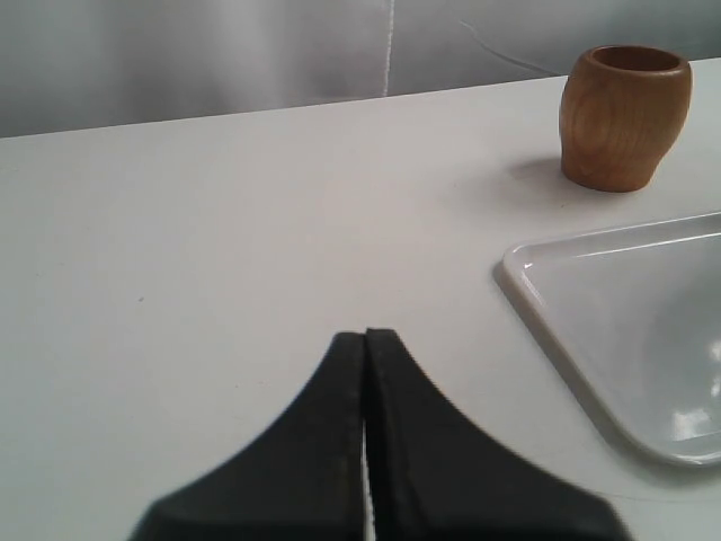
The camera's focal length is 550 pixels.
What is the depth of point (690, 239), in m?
0.396
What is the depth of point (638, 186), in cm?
45.0
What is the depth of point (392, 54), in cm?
68.2
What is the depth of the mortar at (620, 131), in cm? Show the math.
True size ≈ 11.5 cm
Endpoints: (610, 192), (634, 46)
Size in the image = sqrt((634 - 610)^2 + (192 - 46)^2) = 148 px
Distance = focal length * true size / size in the image = 550 * 11.5 / 148 = 42.7 cm
